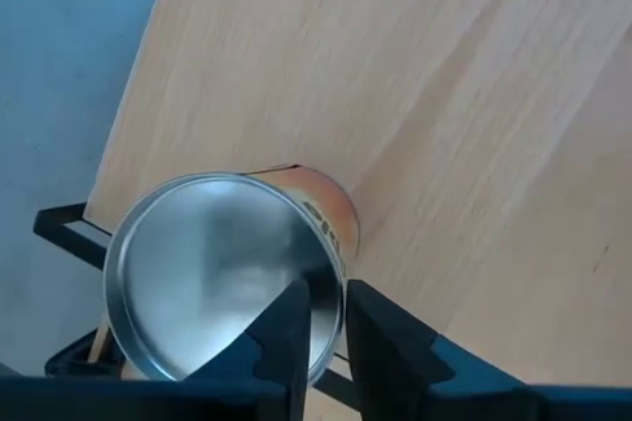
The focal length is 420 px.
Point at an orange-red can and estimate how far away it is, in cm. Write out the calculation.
Position in the image: (213, 279)
Edge pixels: (104, 269), (343, 277)
Size in pixels = √((343 − 104)² + (277 − 269)²) = 239 px
True size ≈ 7.0 cm
Distance from the camera = focal length × true size / size in pixels = 420 × 7.0 / 239 = 12.3 cm
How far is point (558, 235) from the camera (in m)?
0.31
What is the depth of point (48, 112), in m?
1.38
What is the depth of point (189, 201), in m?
0.12
